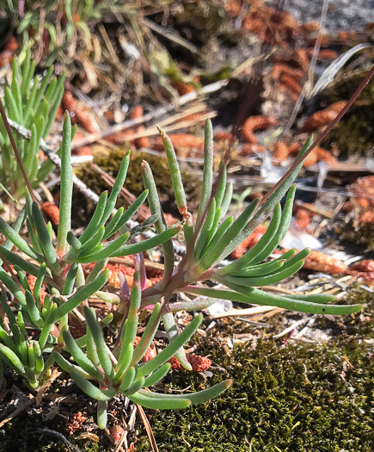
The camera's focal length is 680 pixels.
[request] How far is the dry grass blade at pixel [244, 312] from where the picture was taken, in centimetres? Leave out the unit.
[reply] 17.8
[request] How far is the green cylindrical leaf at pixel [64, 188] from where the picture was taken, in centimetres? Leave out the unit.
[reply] 14.8
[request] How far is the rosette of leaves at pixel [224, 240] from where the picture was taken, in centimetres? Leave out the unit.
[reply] 13.9
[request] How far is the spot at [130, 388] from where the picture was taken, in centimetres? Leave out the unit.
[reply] 13.3
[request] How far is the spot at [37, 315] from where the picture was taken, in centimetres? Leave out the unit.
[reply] 14.0
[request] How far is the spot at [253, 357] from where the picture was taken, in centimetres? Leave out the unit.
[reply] 16.5
